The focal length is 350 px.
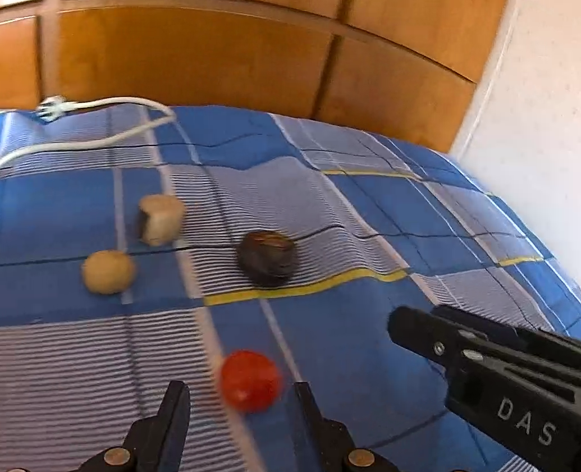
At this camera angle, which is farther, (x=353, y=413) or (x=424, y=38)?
(x=424, y=38)

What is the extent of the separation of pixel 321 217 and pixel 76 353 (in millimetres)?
206

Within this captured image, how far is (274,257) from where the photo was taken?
0.211 m

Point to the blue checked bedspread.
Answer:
(352, 224)

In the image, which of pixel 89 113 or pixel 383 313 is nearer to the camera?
pixel 383 313

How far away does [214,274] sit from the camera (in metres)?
0.211

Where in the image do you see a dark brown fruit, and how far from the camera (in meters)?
[266,257], 0.210 meters

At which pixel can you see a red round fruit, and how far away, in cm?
(250, 379), 13.8 cm

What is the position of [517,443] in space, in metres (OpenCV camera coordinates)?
(0.064, 0.049, 0.065)

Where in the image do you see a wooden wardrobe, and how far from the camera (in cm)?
(184,22), 35.9 cm

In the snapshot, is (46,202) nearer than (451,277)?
Yes

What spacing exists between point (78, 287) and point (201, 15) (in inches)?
14.42

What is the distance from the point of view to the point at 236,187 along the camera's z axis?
0.956 feet

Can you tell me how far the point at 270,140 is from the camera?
0.377 meters

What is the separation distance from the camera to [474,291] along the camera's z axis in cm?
28.9

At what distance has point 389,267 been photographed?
10.58 inches

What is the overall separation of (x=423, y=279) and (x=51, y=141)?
1.226 feet

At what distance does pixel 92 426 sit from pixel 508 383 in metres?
0.156

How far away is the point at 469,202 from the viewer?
0.467 metres

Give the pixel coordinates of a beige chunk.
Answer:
[159,219]

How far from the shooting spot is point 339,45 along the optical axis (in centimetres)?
46.9

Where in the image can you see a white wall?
[577,78]

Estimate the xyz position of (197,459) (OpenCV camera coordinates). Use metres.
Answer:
(-0.037, 0.092, 0.117)
